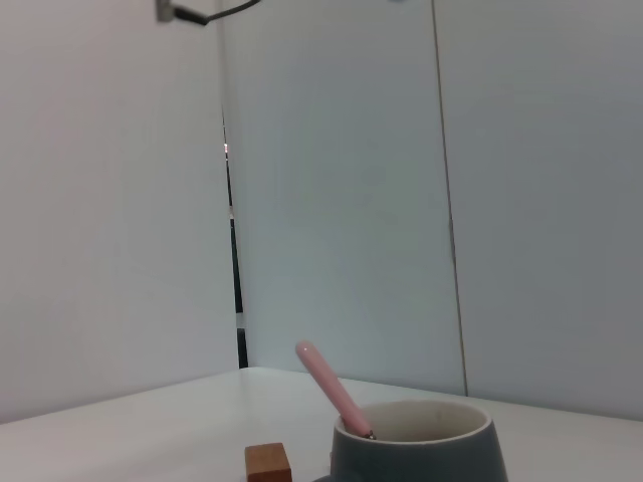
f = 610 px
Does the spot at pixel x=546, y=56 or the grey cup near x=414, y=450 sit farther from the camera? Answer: The more distant is the spot at pixel x=546, y=56.
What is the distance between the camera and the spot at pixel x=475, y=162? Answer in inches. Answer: Roughly 25.6 inches.
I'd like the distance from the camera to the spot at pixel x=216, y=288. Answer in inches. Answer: The camera is 36.7 inches from the spot at pixel x=216, y=288.
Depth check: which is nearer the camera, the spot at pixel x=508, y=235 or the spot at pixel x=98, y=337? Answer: Going with the spot at pixel x=508, y=235.
